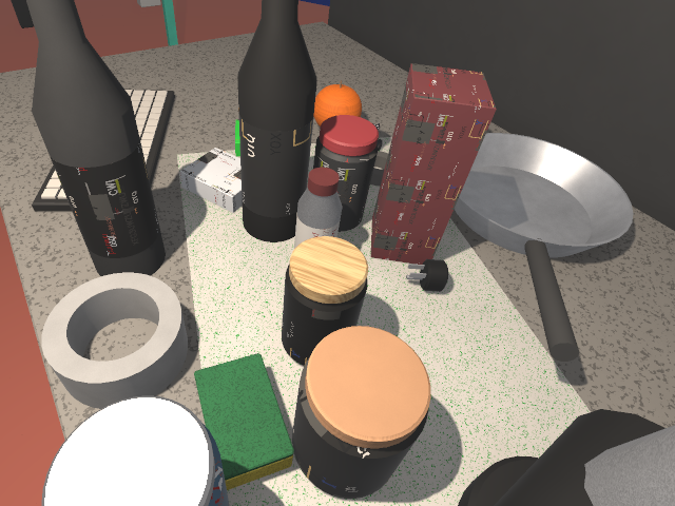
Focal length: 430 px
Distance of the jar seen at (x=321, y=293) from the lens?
approximately 13.0 in
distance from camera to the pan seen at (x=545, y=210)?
approximately 24.7 in
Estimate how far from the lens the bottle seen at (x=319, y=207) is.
approximately 16.8 in
